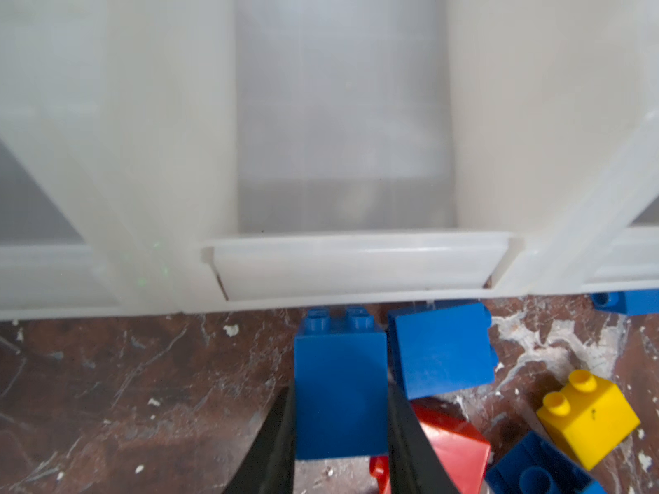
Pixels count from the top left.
### Can you tell how far the surface at (99, 320) is from the camera (millimeters)? Number only.
124

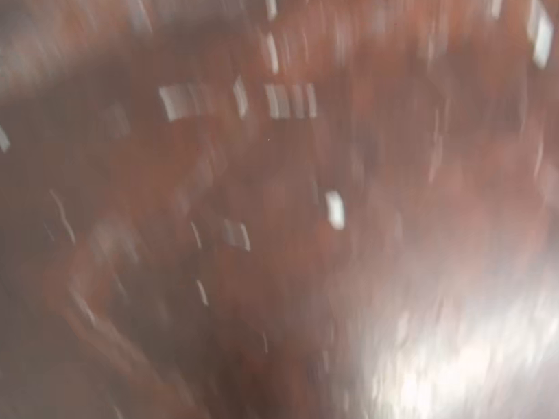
### Can you tell how far the surface at (94, 152) is from the camera (millimeters)? Number only.
134

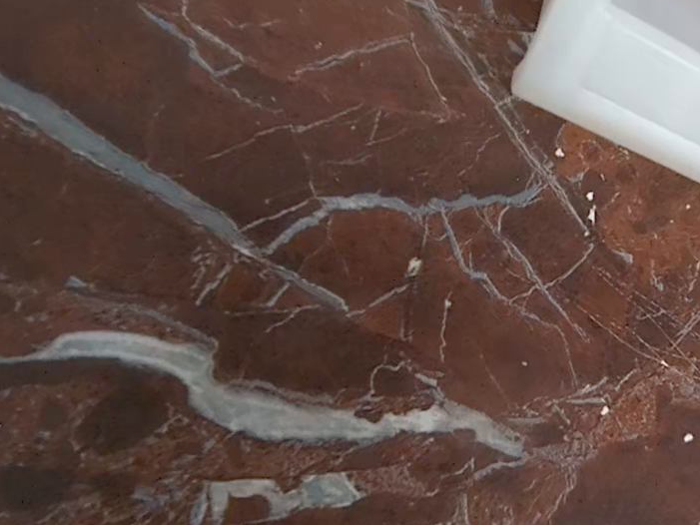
### Can you tell how far the surface at (193, 124) is from the camera (millimeters)? Number only.
184

